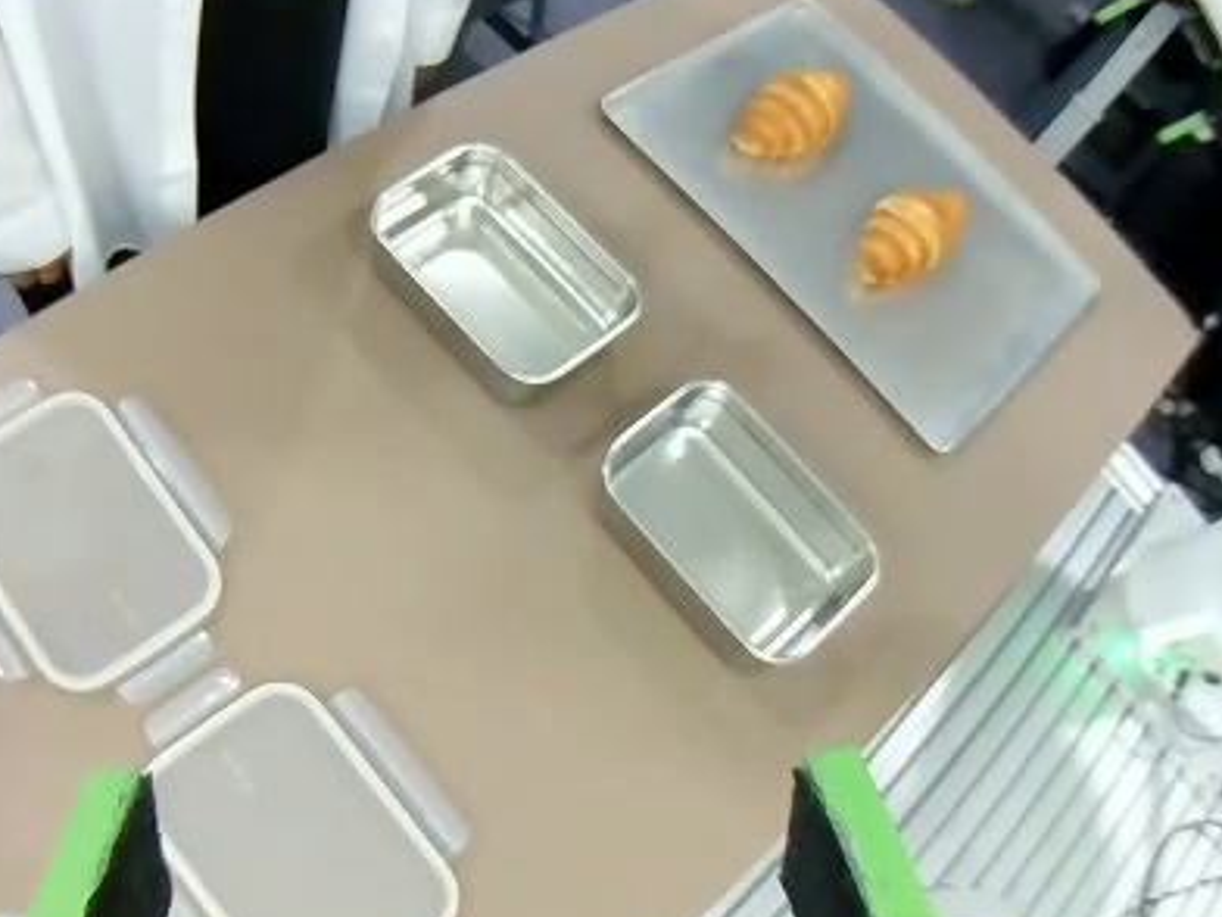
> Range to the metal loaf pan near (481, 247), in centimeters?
84.2 cm
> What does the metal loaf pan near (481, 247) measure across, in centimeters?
18.6 cm
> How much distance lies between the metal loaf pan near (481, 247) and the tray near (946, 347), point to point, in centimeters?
39.8 cm
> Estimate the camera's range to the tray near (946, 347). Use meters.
0.891 m
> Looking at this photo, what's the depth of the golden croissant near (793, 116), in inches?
35.9 in
